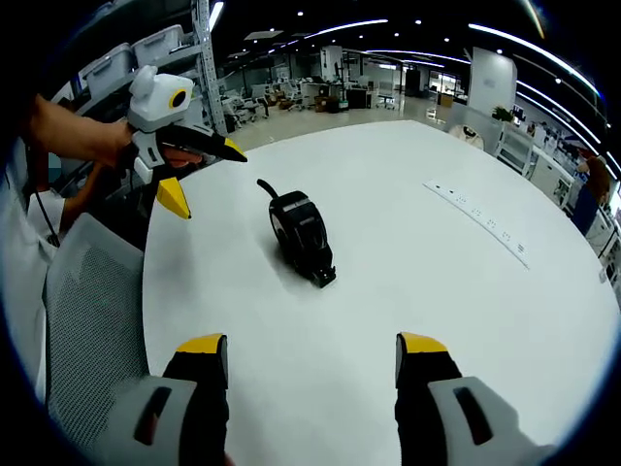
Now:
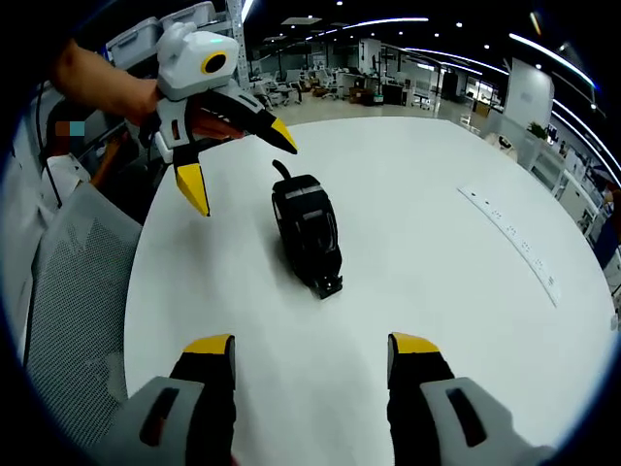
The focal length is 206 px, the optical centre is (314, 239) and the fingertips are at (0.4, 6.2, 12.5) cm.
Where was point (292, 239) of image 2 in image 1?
[292, 242]
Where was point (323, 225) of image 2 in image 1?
[316, 228]
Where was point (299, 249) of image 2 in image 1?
[299, 249]
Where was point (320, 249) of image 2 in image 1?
[316, 247]
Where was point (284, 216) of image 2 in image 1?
[284, 225]
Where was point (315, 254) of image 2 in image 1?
[312, 251]
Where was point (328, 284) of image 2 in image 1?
[324, 275]
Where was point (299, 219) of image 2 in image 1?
[297, 226]
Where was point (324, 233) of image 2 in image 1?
[317, 234]
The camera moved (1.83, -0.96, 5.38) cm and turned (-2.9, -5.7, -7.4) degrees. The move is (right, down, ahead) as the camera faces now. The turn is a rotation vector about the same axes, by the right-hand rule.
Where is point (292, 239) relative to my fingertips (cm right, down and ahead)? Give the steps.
Match in image 1: (292, 242)
Lens distortion: small
Corrected for the turn = (292, 242) rotated by (2.9, 5.7, 7.4) degrees = (313, 230)
Parallax in x = 313 - 292 = 21 px
Pixels from centre = 313 - 314 = -1 px
Depth = (focal length * move right - pixels from centre * move ahead) / parallax = (206 * 1.83 - (-1) * 5.38) / 21 = (376.98 - (-5.38)) / 21 = 382.36 / 21 = 18.2 cm
Right of the camera = (x - centre x) * depth / focal length = (292 - 314) * 18.2 / 206 = -1.9 cm
Down from the camera = (y - centre y) * depth / focal length = (239 - 239) * 18.2 / 206 = 0.0 cm
Offset = (right, down, depth) - fingertips = (-1.9, 0.0, 18.2) - (0.4, 6.2, 12.5) = (-2.3, -6.2, 5.7) cm
Is that point where the fingertips would close? no
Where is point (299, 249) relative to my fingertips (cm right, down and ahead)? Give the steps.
Match in image 1: (299, 249)
Lens distortion: small
Corrected for the turn = (299, 249) rotated by (2.9, 5.7, 7.4) degrees = (319, 238)
Parallax in x = 319 - 299 = 20 px
Pixels from centre = 319 - 314 = 5 px
Depth = (focal length * move right - pixels from centre * move ahead) / parallax = (206 * 1.83 - 5 * 5.38) / 20 = (376.98 - 26.9) / 20 = 350.08 / 20 = 17.5 cm
Right of the camera = (x - centre x) * depth / focal length = (299 - 314) * 17.5 / 206 = -1.3 cm
Down from the camera = (y - centre y) * depth / focal length = (249 - 239) * 17.5 / 206 = 0.8 cm
Offset = (right, down, depth) - fingertips = (-1.3, 0.8, 17.5) - (0.4, 6.2, 12.5) = (-1.7, -5.4, 5.0) cm
Is that point where the fingertips would close? no
